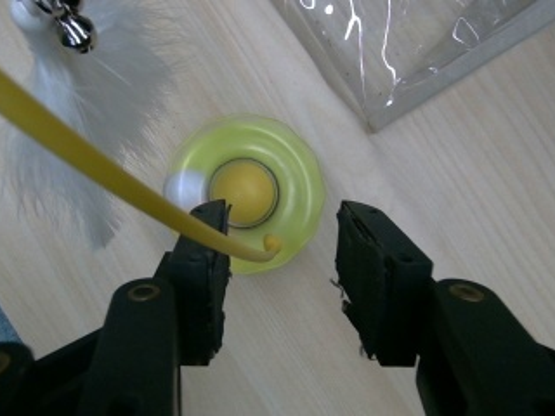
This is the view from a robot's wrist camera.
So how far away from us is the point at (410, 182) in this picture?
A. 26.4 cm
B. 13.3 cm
A
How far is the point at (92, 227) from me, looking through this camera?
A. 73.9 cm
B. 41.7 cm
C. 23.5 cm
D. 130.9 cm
C
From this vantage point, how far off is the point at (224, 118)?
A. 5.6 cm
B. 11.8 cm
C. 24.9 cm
C
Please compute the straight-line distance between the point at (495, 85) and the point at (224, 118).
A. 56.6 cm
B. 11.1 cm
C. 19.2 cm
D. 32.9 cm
C
